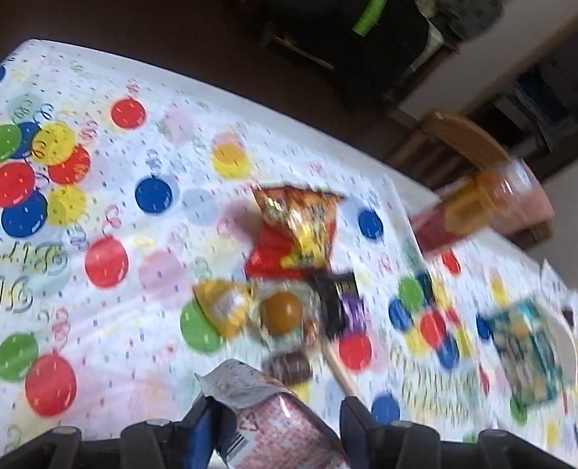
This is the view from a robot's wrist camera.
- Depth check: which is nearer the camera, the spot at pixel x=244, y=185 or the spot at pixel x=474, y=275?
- The spot at pixel x=244, y=185.
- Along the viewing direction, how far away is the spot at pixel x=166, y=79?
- 49.8 centimeters.
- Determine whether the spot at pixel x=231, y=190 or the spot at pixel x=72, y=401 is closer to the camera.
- The spot at pixel x=72, y=401.
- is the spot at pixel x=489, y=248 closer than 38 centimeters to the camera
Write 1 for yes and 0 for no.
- 0
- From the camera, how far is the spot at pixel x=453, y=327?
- 52.3 centimeters.
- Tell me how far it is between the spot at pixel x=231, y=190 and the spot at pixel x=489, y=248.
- 48.3 centimeters.
